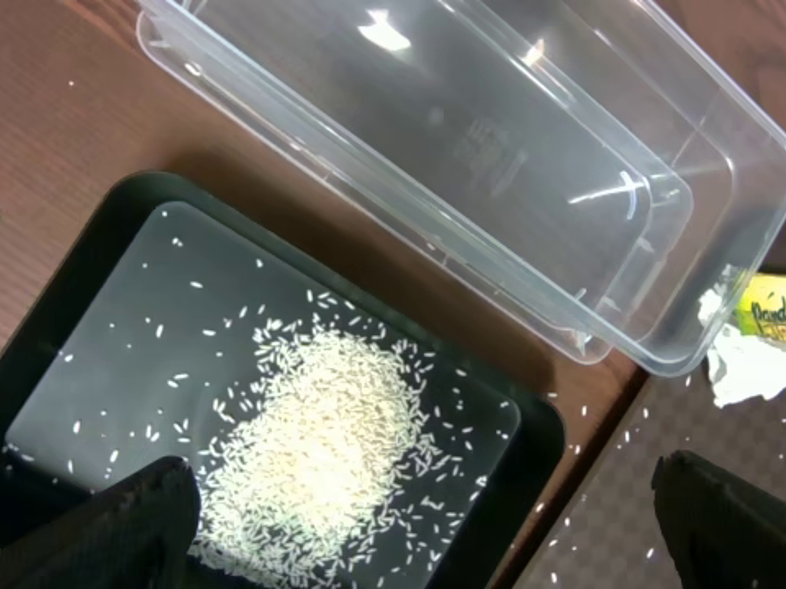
[INFO] the black tray at [84, 368] along-axis offset from fingertips: 15.6 cm
[INFO] the black tray at [84, 368] L-R distance from jaws: Left by 17.3 cm
